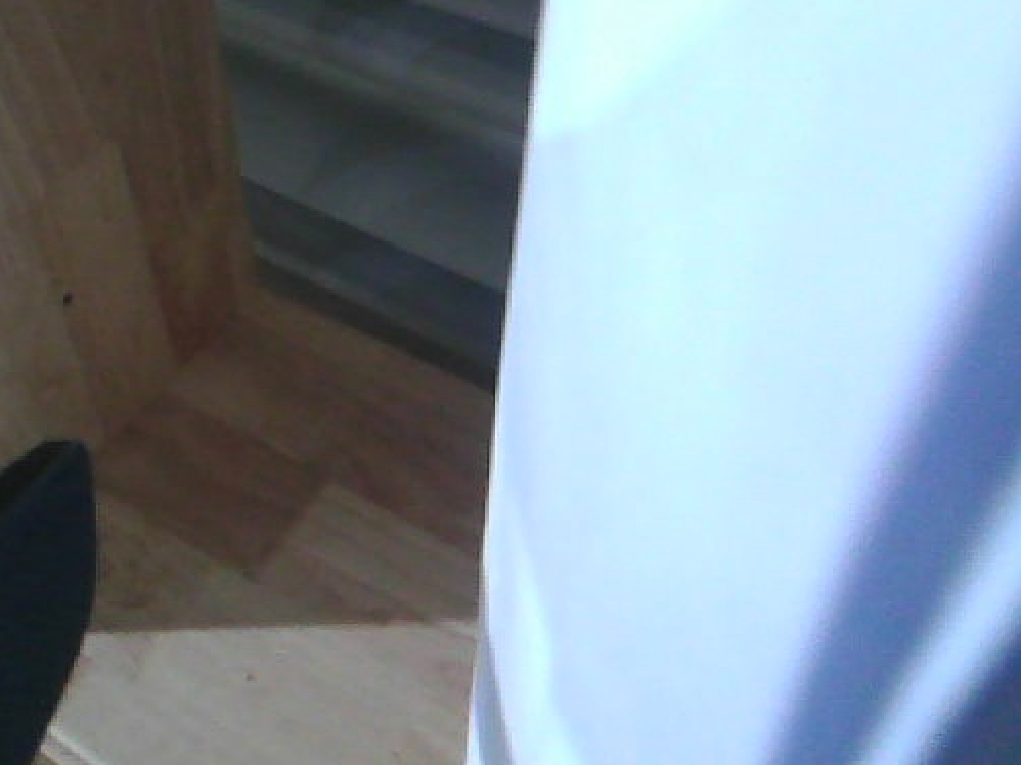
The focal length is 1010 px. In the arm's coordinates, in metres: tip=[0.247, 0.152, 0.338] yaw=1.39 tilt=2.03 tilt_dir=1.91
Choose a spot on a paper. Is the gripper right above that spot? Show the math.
Paper: at (735, 313)
Where the gripper would land: (567, 597)
Offset right in the picture ≈ 0.000 m
Offset up in the picture ≈ -0.053 m (as if seen from straight overhead; perspective puts the point's pixel above the landing spot)
Picture right, in the arm's axes = (cos(yaw), sin(yaw)) = (cos(1.39), sin(1.39)) = (0.180, 0.984)
Picture up, in the arm's axes = (-sin(yaw), cos(yaw)) = (-0.984, 0.180)
Move = offset right · picture right + offset up · picture up = 0.000 · (0.180, 0.984) + (-0.053) · (-0.984, 0.180) = (0.052, -0.010) m
Target = tip + move = (0.247, 0.152) + (0.052, -0.010) = (0.299, 0.142) m
Length of the move = √(0.052² + (-0.010)²) = 0.053 m
Lined up (within 0.02 m)? 0.053 ≥ 0.02, so no
